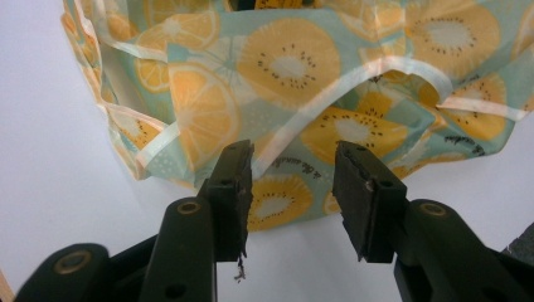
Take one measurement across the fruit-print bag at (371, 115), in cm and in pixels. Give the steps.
Physical size ≈ 23.2 cm
Edge pixels: (108, 115), (524, 115)
Size in the image = 524 − 108 = 416 px
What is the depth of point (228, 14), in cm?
13.6
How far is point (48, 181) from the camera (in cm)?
17.0
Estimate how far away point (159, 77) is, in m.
0.153
